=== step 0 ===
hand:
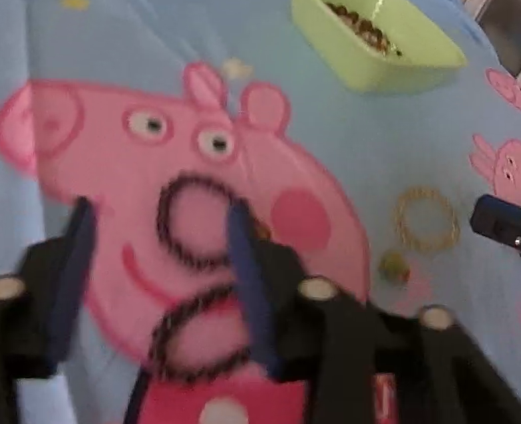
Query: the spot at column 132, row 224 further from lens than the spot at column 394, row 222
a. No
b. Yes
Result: a
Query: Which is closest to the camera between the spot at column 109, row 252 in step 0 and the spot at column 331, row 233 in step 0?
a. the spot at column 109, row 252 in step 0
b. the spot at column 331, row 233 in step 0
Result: a
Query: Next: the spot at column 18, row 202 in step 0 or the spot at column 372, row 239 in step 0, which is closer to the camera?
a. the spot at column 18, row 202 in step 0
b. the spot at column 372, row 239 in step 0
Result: a
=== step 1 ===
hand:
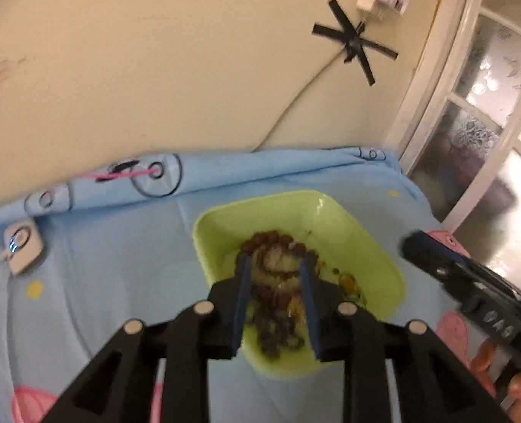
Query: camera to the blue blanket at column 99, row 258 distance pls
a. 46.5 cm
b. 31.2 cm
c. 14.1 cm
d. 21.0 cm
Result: d
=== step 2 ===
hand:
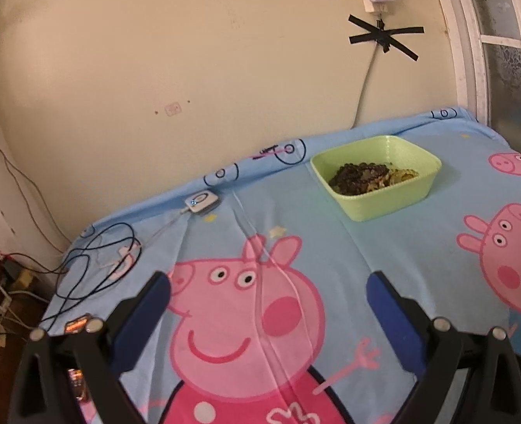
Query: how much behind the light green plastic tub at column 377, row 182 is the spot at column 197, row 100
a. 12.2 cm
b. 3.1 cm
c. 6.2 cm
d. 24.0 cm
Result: a
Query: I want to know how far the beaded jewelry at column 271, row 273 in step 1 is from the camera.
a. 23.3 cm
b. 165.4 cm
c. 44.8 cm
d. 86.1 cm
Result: a
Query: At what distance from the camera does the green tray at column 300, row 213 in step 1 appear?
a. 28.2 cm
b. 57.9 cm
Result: a
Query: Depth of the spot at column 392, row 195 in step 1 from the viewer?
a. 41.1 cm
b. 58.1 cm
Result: a
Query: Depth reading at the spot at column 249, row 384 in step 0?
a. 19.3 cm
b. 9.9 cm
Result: a
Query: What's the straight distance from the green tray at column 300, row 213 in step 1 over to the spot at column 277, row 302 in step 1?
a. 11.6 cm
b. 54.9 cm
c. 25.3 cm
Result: a
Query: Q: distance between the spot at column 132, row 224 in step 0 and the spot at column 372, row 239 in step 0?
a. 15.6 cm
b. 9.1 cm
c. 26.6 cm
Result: a
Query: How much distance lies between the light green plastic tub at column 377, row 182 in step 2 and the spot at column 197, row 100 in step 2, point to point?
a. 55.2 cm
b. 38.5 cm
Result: b
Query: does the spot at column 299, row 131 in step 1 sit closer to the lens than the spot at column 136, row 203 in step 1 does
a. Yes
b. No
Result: b
